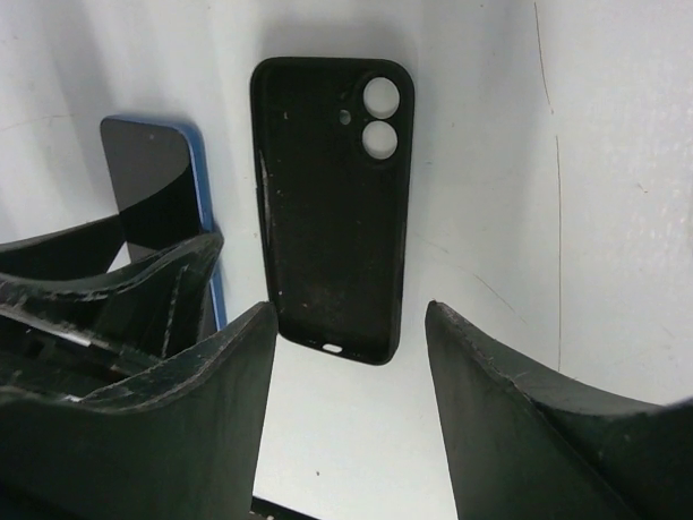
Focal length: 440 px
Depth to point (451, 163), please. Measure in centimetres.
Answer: 19.2 cm.
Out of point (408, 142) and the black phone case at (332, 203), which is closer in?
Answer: Point (408, 142).
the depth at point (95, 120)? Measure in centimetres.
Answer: 28.0 cm.
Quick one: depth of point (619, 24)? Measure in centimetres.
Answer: 14.9 cm.
